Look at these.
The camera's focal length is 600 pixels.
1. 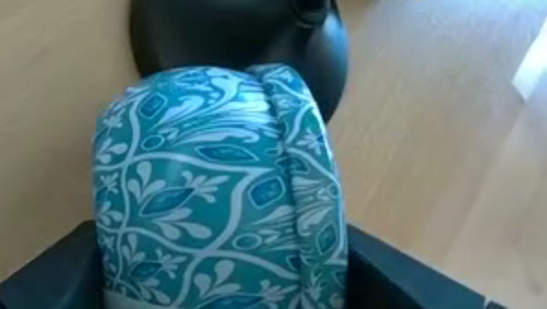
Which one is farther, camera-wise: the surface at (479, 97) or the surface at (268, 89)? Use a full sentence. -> Comparing how far the surface at (479, 97) and the surface at (268, 89) are from the camera, the farther is the surface at (479, 97).
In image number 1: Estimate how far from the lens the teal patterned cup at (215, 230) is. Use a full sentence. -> The camera sees the teal patterned cup at (215, 230) at a depth of 8.8 cm.
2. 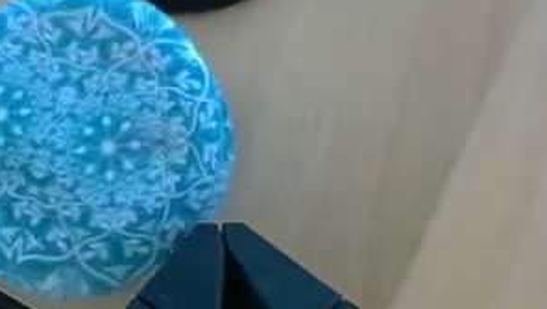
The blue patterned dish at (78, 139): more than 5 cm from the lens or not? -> yes
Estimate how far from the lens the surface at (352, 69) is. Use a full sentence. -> The distance from the camera to the surface at (352, 69) is 15.0 cm.
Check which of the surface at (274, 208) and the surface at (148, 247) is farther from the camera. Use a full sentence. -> Measured from the camera, the farther of the surface at (274, 208) and the surface at (148, 247) is the surface at (274, 208).
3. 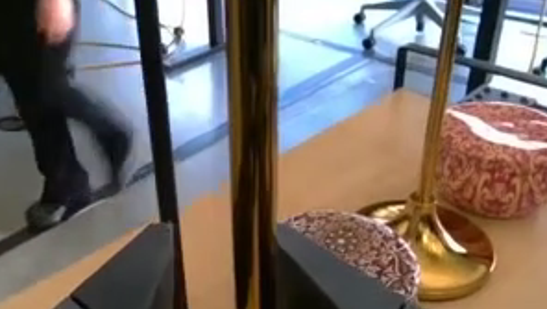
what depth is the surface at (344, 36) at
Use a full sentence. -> The distance between the lens and the surface at (344, 36) is 325.1 cm.
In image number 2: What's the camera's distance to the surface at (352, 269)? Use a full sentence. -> Seen from the camera, the surface at (352, 269) lies at a depth of 28.6 cm.
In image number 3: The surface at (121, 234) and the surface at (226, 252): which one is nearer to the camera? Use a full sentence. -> Weighing the surface at (121, 234) against the surface at (226, 252) for camera distance, the nearer is the surface at (226, 252).
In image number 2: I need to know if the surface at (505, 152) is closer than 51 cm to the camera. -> yes
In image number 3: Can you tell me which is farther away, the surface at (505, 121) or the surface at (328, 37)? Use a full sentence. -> Of the surface at (505, 121) and the surface at (328, 37), the one sitting further away is the surface at (328, 37).
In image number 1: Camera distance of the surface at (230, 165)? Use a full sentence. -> The z-distance from the camera to the surface at (230, 165) is 9.0 cm.
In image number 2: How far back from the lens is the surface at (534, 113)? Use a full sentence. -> As far as I can tell, the surface at (534, 113) is 29.4 cm from the camera.
